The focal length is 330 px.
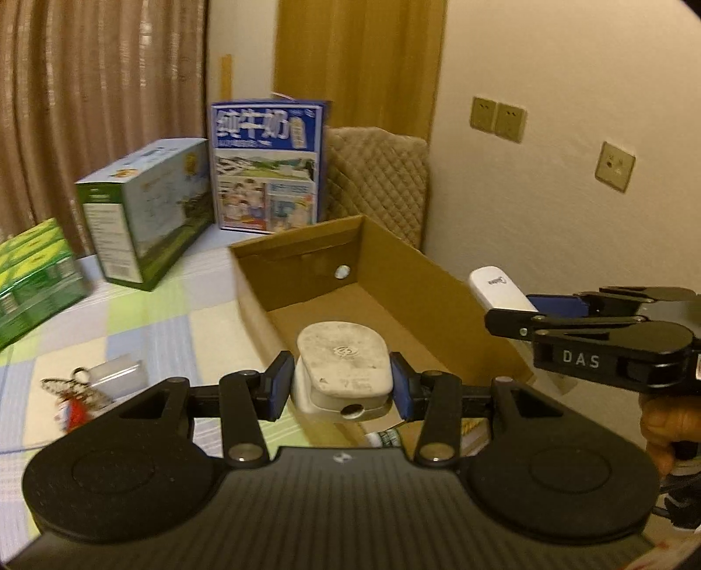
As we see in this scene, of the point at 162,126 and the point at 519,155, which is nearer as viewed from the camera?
the point at 519,155

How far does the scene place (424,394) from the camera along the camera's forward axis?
4.06 inches

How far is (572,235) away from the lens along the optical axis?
2.029ft

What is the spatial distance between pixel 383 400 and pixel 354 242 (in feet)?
1.274

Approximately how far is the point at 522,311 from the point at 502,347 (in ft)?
0.522

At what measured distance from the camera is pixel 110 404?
0.980 ft

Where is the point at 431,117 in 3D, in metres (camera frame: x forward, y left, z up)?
(0.859, -0.262, 0.476)

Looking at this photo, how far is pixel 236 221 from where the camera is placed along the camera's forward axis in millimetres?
658

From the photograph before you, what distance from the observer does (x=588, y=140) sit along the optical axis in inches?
20.18

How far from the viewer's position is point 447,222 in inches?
37.54

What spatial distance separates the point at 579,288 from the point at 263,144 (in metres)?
0.764

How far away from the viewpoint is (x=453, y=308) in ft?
1.221

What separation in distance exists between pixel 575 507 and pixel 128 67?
5.003ft

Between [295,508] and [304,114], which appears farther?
[304,114]

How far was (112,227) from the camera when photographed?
0.422 metres

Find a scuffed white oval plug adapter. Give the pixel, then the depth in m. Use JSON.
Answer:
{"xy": [344, 362], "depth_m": 0.128}

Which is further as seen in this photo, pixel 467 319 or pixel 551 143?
pixel 551 143

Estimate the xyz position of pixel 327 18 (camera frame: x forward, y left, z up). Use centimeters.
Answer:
(54.8, 3.4, 57.1)
